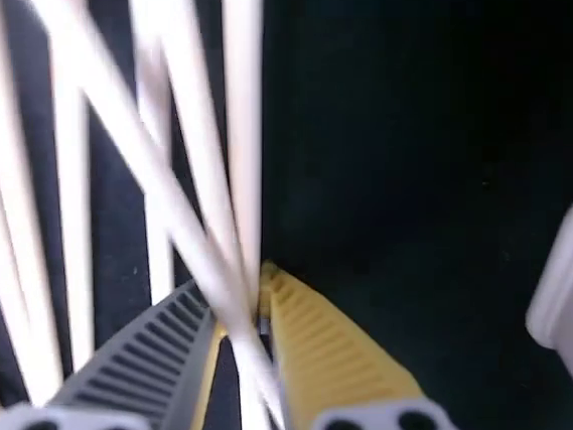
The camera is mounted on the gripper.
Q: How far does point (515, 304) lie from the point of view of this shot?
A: 0.134 m
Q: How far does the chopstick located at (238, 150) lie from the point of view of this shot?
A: 0.089 m
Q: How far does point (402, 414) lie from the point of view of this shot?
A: 0.077 m
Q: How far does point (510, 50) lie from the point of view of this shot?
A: 0.086 m
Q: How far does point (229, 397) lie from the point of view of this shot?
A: 0.156 m
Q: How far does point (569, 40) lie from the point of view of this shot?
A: 0.085 m
